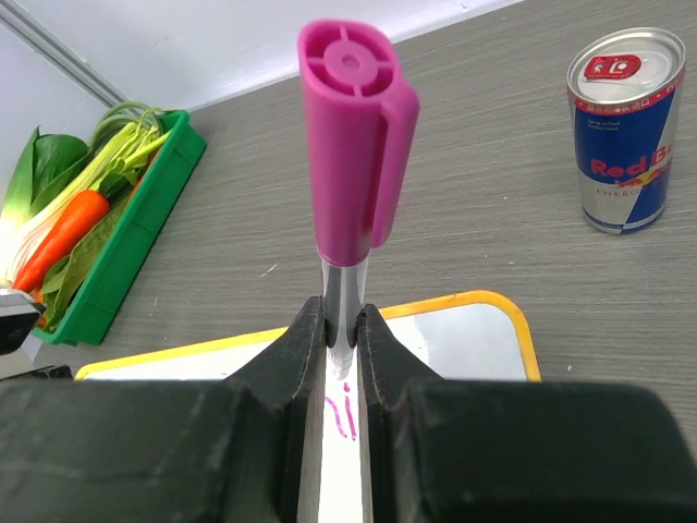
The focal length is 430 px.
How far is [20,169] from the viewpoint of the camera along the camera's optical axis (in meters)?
0.57

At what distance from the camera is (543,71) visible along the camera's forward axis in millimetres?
414

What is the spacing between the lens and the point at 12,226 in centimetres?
57.2

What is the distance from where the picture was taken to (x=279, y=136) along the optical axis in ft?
1.91

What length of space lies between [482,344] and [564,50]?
360 millimetres

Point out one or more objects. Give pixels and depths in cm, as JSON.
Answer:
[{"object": "Red Bull can", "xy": [624, 130], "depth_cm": 22.4}, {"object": "pink marker", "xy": [355, 142], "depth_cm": 5.3}]

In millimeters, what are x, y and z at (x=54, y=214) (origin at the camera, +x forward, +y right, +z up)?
(575, -402, 64)

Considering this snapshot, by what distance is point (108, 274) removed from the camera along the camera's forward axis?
1.826 ft

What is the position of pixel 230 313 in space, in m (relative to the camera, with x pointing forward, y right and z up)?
(0.474, -0.133, -0.058)

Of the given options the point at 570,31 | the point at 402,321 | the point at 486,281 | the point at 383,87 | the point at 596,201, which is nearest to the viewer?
the point at 383,87

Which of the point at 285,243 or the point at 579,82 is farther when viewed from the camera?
the point at 285,243

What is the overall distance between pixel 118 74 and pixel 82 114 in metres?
0.10

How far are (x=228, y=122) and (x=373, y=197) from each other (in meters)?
0.67

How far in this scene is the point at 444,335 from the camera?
202mm

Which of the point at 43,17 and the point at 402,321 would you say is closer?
the point at 402,321

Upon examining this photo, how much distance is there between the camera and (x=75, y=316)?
0.52m

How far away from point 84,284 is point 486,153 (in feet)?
1.63

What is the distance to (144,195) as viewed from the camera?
1.906ft
